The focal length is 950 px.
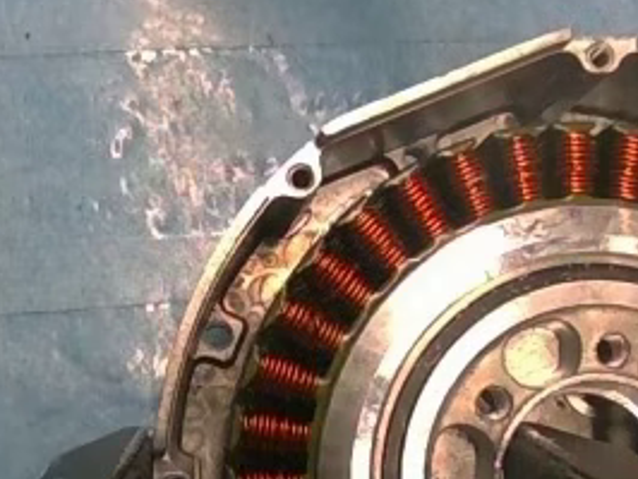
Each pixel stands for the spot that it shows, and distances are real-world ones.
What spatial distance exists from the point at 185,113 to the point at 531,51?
0.05 m

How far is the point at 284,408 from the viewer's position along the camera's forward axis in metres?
0.11

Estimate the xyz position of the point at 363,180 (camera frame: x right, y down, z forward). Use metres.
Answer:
(0.005, -0.007, 0.118)

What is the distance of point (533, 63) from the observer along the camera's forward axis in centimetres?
11.2

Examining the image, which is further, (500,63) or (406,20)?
(406,20)

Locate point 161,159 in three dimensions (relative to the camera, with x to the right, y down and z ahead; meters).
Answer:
(-0.023, -0.011, 0.136)

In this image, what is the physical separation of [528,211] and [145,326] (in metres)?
0.05

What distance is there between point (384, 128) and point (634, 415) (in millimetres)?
44

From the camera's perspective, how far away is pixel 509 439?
4.23 inches

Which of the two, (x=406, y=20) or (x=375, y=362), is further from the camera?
(x=406, y=20)

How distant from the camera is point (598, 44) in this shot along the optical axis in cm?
11.2

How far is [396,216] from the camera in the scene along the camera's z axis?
0.374 ft

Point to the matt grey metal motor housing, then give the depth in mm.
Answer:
(428, 461), 106 mm

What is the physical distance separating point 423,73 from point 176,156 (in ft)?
0.13

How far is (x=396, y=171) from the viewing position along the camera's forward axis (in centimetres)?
11.7

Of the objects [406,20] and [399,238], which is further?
[406,20]

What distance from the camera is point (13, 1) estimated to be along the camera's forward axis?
0.14 m

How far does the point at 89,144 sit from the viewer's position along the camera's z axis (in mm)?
134
